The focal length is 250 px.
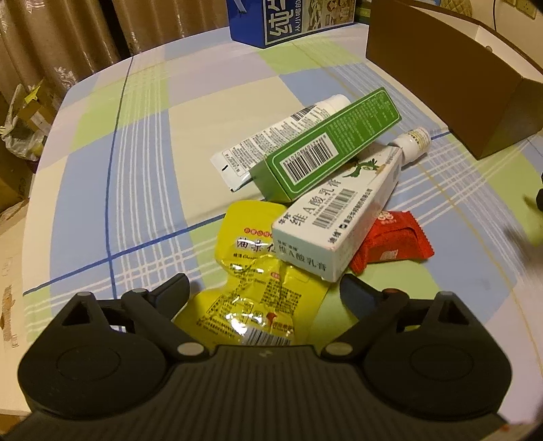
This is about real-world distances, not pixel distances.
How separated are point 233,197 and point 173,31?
135.0 cm

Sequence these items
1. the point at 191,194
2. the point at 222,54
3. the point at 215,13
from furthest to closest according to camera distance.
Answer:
the point at 215,13, the point at 222,54, the point at 191,194

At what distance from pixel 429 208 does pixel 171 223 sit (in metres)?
0.216

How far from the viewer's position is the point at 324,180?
162 mm

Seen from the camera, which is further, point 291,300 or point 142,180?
point 142,180

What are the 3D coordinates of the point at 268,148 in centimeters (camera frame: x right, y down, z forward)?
(0.2, -6.0, 21.7)

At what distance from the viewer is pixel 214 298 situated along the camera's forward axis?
0.490 ft

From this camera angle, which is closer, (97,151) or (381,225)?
(381,225)

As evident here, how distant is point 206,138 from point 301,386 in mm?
234

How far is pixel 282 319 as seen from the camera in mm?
141

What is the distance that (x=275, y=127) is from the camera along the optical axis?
0.226 metres

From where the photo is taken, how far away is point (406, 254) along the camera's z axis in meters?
0.157

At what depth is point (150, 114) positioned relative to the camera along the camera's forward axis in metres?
0.273

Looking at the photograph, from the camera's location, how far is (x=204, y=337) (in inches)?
5.44

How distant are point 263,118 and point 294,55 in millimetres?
174

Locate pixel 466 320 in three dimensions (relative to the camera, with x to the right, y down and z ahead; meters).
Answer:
(0.070, 0.036, 0.062)

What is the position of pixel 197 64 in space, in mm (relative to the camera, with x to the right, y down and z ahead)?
(-107, -237, 336)

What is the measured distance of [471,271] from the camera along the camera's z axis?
0.151 metres

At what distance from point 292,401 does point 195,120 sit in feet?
0.886

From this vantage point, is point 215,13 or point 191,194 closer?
point 191,194

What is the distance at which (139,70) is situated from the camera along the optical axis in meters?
0.355

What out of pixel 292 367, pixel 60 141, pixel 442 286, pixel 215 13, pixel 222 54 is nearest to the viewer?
pixel 292 367

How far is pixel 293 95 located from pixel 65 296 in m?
0.314
